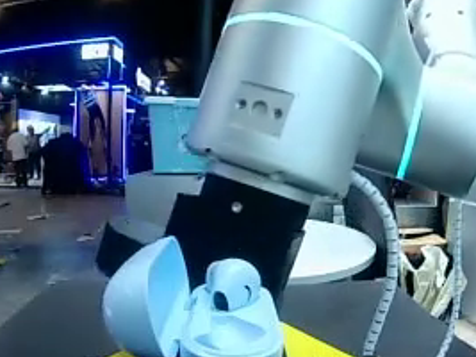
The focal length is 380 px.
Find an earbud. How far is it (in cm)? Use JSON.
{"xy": [234, 284], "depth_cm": 9.8}
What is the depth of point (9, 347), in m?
0.412
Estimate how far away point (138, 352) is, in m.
0.087
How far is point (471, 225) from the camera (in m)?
1.846
